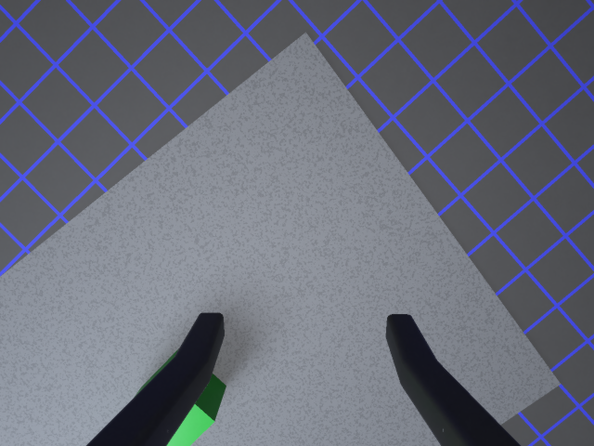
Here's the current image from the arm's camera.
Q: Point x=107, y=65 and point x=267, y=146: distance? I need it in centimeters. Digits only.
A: 10.0
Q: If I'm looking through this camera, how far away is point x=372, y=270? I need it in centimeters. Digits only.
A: 24.9
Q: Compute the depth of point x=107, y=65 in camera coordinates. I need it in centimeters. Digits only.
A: 23.6
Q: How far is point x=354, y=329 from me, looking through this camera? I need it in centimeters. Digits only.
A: 25.4
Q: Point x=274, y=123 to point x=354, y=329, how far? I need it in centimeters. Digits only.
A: 13.0
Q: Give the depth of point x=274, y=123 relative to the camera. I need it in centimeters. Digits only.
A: 23.9
